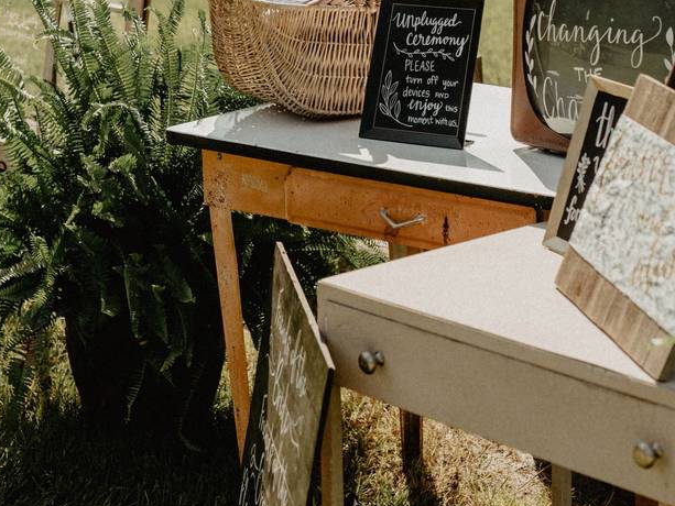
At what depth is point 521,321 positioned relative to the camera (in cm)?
136

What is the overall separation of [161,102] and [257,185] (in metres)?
0.74

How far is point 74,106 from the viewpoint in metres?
2.65

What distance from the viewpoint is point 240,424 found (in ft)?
7.81

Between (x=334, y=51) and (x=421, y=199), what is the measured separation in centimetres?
44

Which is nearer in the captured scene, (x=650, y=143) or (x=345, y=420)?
(x=650, y=143)

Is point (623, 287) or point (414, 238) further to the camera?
point (414, 238)

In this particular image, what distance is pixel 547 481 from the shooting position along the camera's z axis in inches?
112

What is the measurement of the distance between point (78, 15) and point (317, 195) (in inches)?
40.5

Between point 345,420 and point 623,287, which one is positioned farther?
point 345,420

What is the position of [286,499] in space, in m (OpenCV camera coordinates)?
(-0.07, 0.34, 1.57)

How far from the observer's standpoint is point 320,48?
217cm

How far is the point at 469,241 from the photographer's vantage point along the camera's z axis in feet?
5.49

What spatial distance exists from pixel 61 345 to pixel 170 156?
2.94ft

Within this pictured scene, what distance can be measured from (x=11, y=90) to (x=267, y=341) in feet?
4.00

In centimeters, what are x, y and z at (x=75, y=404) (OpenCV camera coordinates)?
(-68, 39, 291)

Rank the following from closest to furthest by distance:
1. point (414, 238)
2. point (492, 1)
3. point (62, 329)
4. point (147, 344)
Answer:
point (414, 238) → point (147, 344) → point (62, 329) → point (492, 1)

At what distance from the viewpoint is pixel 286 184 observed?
2.03 meters

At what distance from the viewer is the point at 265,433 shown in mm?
1774

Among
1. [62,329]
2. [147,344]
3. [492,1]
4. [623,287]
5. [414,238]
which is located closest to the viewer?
[623,287]

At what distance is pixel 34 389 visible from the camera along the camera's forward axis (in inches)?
117

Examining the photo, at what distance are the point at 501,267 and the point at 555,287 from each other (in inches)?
4.0

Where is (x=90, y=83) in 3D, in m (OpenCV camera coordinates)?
(-0.59, -0.41, 2.67)
